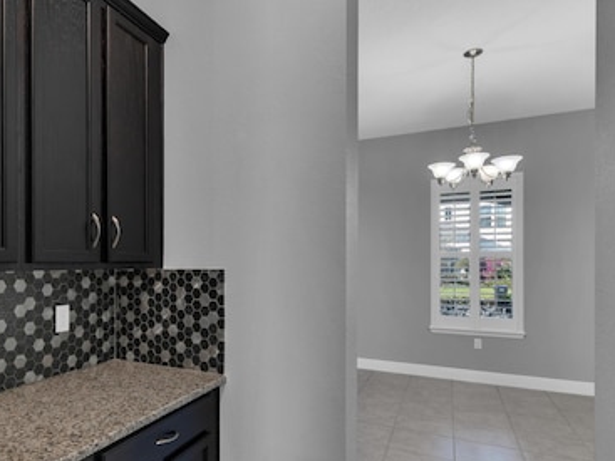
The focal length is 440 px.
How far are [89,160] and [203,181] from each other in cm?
53

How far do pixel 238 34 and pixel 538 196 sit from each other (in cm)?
443

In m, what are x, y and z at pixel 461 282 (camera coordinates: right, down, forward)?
(1.73, 0.64, 5.61)

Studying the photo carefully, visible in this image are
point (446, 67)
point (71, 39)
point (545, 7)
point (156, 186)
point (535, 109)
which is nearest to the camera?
point (71, 39)

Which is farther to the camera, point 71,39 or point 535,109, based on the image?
point 535,109

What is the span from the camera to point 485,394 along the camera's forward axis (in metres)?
4.94

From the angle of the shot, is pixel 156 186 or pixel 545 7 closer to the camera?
pixel 156 186

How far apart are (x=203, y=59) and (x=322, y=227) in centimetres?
94

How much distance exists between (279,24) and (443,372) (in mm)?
4709

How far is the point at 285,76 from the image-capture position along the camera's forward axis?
73.4 inches

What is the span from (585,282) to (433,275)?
142 cm

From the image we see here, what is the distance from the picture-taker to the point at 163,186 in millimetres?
1993

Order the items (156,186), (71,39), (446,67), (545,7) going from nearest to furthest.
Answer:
(71,39) < (156,186) < (545,7) < (446,67)

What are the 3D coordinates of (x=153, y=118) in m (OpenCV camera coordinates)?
(-0.71, -0.51, 1.95)

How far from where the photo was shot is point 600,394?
3.55ft

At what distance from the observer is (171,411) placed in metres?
1.48

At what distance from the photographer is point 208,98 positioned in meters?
1.96

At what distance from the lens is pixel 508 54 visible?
12.4ft

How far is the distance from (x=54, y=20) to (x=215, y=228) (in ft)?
3.21

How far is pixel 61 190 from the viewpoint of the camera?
4.63 feet

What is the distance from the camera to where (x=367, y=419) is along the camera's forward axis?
13.0ft

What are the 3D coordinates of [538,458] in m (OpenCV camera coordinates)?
(1.60, 1.64, 3.43)

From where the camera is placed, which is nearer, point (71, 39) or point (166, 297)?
point (71, 39)
